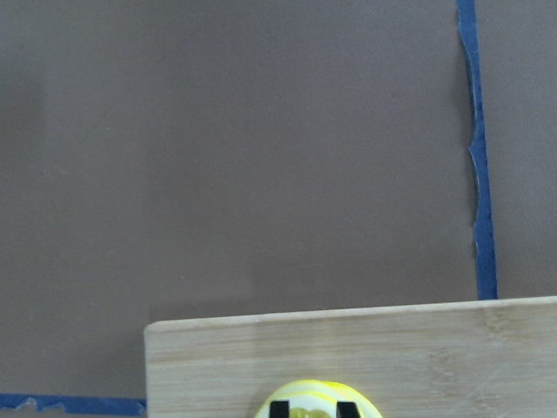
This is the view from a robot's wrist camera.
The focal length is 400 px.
Is the point at [73, 358] nearer than 0.5m to the camera or not?
A: Yes B: No
-> A: Yes
The point at [240, 27] further away than the point at [378, 402]?
A: No B: Yes
-> B: Yes
The point at [447, 357] and the point at [191, 277]: which one is nearer to the camera?
A: the point at [191, 277] B: the point at [447, 357]
-> B: the point at [447, 357]
Measure the straight-line distance from the point at [240, 27] to the point at [447, 357].
A: 0.135m B: 0.222m C: 0.367m
-> B: 0.222m
Find the depth of the point at [358, 146].
A: 0.234m B: 0.404m
-> A: 0.234m
